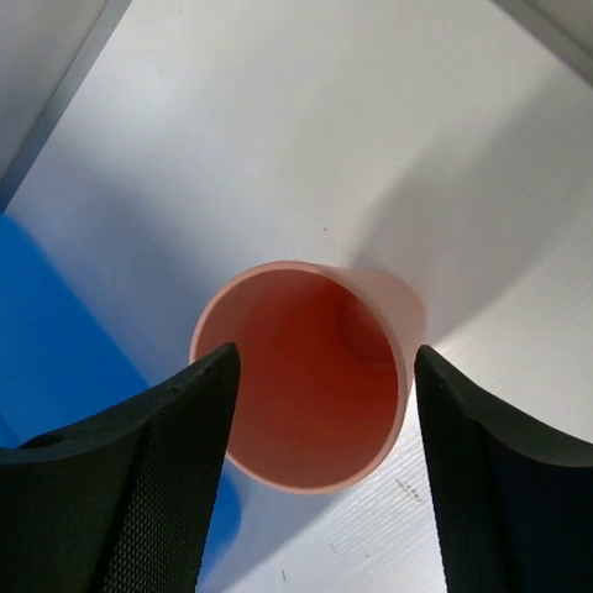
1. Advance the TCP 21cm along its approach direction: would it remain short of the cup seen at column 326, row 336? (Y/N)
N
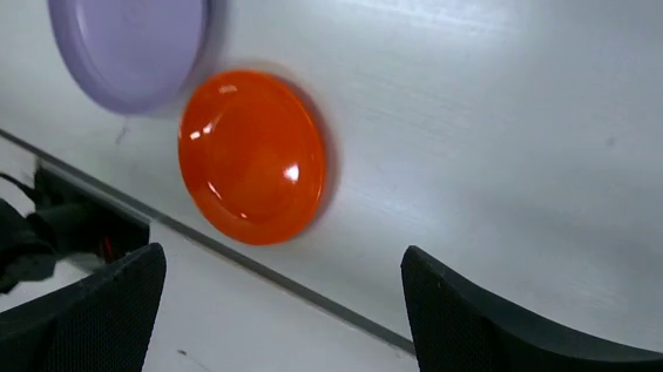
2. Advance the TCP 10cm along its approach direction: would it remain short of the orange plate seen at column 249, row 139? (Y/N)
Y
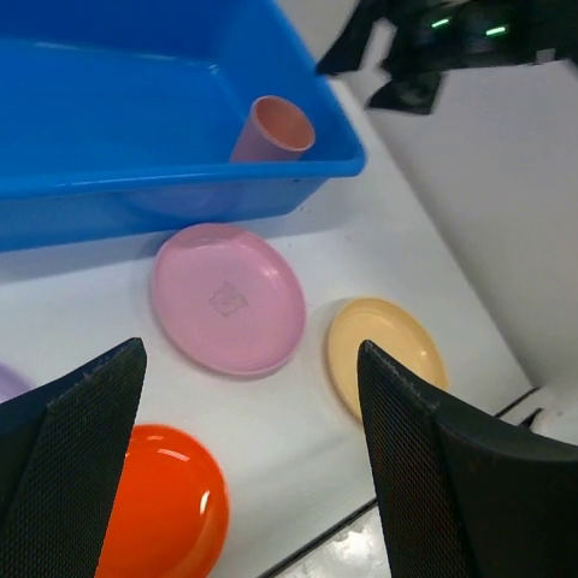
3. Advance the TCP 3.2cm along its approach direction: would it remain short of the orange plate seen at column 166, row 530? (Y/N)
N
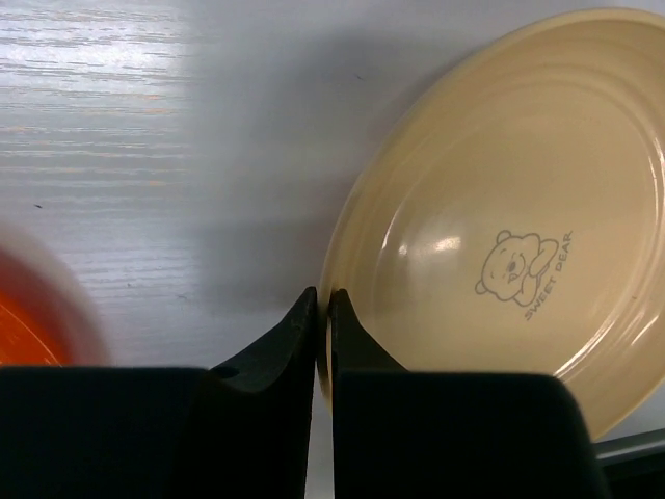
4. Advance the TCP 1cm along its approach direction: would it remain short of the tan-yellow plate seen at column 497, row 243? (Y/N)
Y
